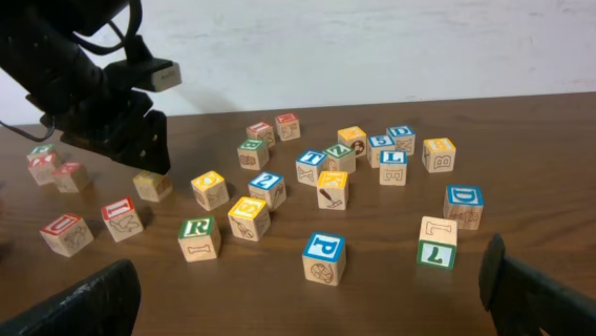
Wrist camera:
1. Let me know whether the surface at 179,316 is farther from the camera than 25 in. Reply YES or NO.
NO
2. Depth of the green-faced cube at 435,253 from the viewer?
Roughly 29 cm
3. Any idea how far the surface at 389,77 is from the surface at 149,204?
Roughly 42 cm
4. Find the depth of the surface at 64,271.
Roughly 34 cm
